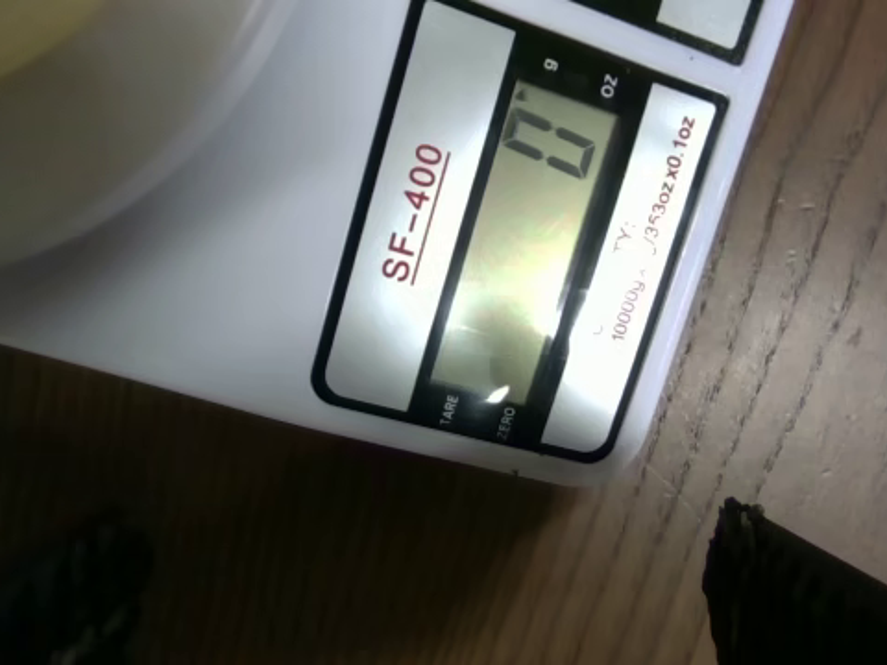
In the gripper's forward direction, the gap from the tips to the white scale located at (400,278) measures 0.023 m.
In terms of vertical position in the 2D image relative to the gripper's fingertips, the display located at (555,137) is further up.
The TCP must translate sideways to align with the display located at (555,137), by 0.021 m to the right.
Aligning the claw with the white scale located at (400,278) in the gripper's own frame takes 0.005 m to the left and 0.037 m up.
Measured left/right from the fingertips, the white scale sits 0.005 m to the left.
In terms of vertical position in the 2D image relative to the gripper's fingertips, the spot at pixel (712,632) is further down.
